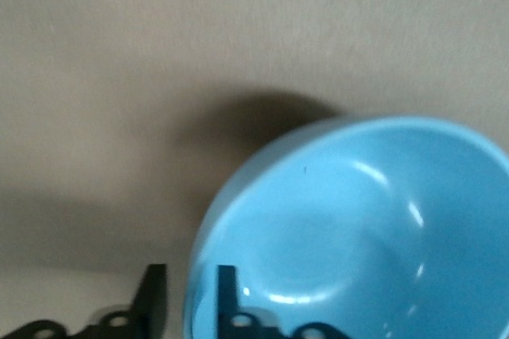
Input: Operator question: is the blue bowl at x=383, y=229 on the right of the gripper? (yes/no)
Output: yes
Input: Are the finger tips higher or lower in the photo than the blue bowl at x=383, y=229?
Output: lower
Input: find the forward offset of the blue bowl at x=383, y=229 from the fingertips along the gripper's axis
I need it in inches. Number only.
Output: 1.1
